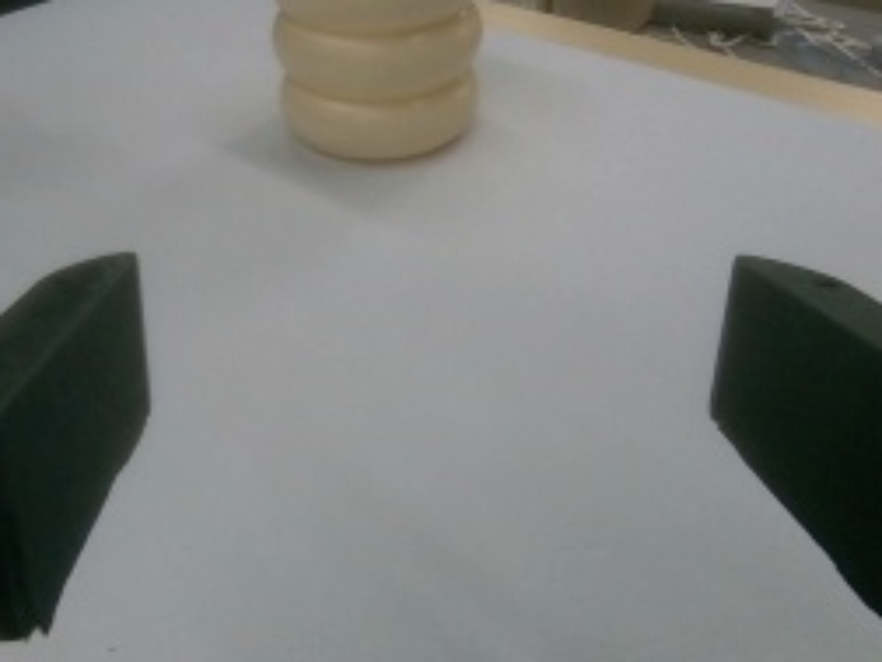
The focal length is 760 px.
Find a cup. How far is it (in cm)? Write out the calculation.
Pixel: (379, 29)
Endpoints: (274, 35), (481, 35)
Span in pixels = 481 - 274 = 207 px
True span: about 9.8 cm
Depth = focal length * true span / span in pixels = 760 * 9.8 / 207 = 36.0 cm
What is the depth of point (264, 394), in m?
0.26
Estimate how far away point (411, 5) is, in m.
0.33
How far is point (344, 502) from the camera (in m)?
0.22
